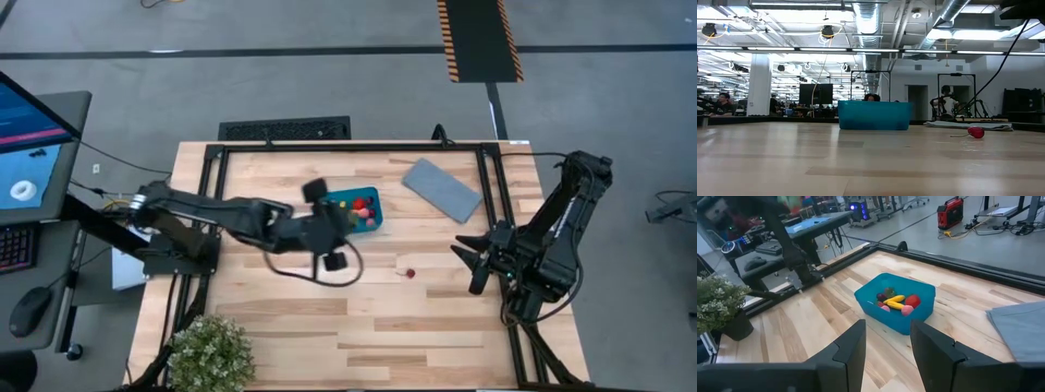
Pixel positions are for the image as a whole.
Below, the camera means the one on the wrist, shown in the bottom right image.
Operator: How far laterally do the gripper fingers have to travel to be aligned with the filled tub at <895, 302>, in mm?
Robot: 55 millimeters to the right
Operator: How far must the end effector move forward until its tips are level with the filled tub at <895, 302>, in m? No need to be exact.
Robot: 0.35 meters
